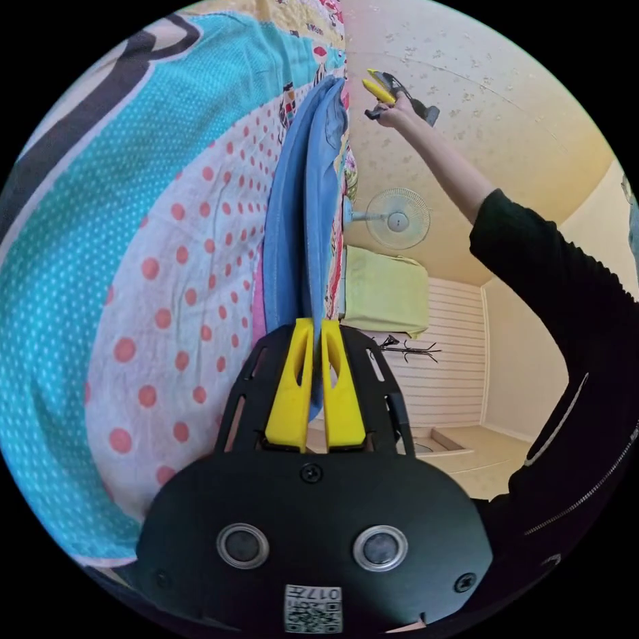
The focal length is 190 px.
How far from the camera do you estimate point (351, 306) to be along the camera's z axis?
6.381ft

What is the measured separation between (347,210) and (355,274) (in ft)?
3.082

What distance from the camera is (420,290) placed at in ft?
6.764

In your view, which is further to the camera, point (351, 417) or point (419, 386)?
point (419, 386)

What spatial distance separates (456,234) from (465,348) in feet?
4.831

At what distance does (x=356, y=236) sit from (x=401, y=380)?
5.528 ft

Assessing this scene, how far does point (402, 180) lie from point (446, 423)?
2.650 m

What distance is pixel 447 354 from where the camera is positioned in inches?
82.19

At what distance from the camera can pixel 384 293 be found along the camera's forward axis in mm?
1997

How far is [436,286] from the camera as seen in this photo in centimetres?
231.4

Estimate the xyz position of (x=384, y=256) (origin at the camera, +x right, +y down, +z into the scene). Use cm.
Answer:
(74.2, -73.0, 207.7)

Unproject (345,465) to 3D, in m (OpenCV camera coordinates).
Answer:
(0.008, 0.043, 0.047)

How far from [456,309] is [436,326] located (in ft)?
1.460

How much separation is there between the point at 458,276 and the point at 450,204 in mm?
1343

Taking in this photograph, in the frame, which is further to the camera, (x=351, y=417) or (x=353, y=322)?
(x=353, y=322)

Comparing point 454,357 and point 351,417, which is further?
point 454,357

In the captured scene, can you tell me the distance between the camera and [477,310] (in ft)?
7.312

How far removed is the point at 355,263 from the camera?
2.027 m

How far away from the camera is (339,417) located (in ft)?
0.223

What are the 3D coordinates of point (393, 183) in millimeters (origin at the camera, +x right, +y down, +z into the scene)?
(575, -1067, 1222)

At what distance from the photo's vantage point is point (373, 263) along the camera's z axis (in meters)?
2.047
